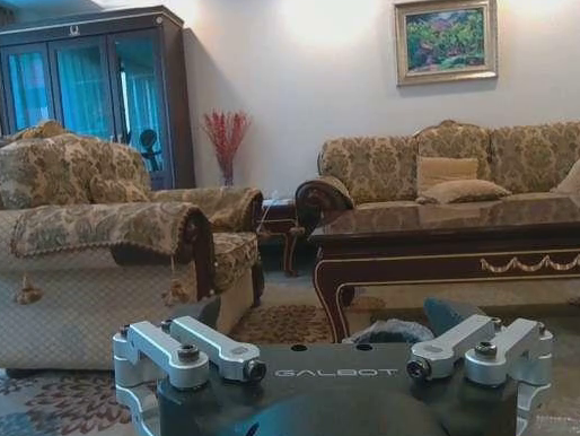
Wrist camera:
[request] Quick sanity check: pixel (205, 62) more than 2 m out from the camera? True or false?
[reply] true
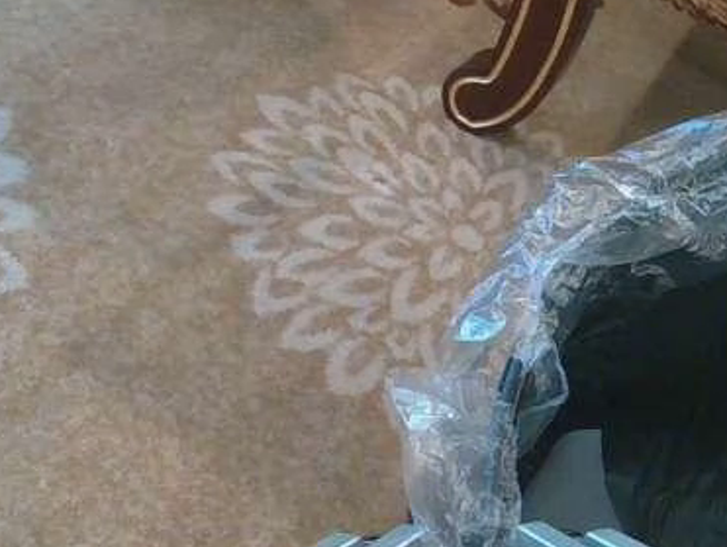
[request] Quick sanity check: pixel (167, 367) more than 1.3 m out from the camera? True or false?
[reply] false
